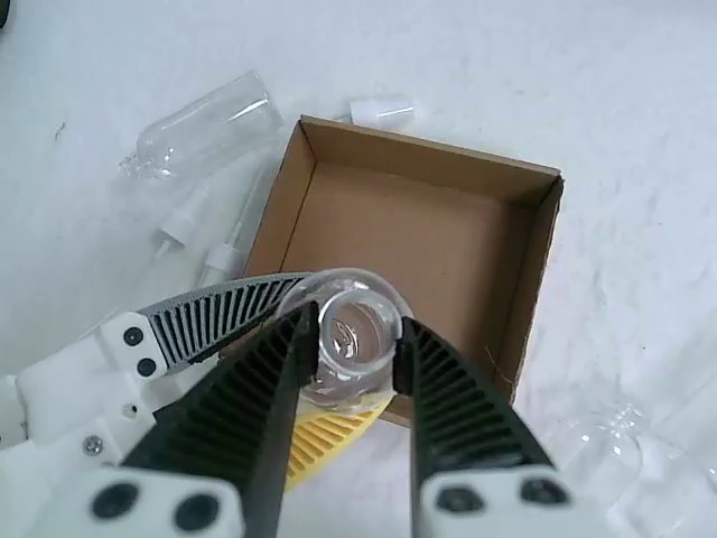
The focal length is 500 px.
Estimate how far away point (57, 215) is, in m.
0.361
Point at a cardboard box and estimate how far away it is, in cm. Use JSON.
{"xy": [452, 223], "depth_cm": 32.6}
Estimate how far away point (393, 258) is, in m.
0.324
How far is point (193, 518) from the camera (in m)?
0.072
